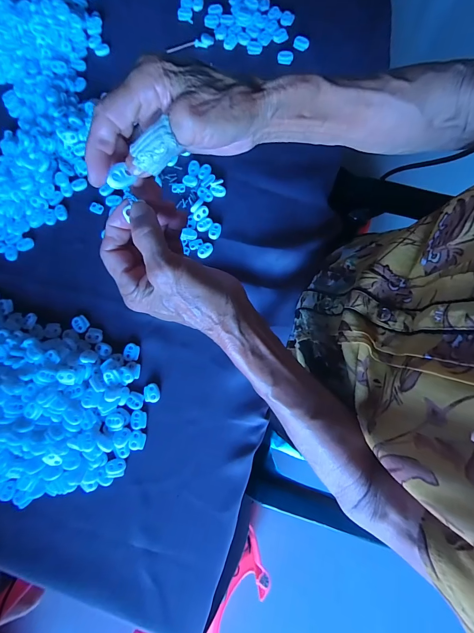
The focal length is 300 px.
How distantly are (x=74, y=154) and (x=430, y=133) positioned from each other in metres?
0.434

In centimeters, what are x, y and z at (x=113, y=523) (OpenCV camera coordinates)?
(-13.9, 23.3, 34.3)

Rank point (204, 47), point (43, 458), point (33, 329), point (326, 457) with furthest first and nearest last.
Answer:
point (204, 47)
point (33, 329)
point (43, 458)
point (326, 457)

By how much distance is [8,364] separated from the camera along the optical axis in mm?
358

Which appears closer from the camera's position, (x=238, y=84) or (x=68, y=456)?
(x=238, y=84)

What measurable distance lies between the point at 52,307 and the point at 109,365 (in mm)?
115

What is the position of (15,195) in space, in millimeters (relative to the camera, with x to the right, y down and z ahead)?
(-293, -160, 404)

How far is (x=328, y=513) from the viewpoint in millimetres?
361

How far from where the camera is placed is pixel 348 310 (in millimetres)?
298

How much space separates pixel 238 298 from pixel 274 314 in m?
0.145

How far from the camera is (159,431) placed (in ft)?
1.186

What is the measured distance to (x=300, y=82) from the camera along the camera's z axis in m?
0.215

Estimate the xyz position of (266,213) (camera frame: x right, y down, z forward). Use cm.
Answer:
(3.9, -13.8, 40.8)

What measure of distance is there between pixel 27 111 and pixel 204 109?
411mm

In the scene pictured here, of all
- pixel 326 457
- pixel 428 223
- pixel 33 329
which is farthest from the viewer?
pixel 33 329

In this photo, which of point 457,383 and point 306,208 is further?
point 306,208

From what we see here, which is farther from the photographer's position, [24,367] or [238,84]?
[24,367]

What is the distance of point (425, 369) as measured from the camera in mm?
220

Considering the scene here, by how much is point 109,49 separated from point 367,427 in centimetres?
61.9

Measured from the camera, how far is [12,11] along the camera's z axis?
44.2 cm

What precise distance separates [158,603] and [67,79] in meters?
0.681

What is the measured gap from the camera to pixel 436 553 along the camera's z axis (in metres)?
0.179

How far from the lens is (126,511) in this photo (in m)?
0.347
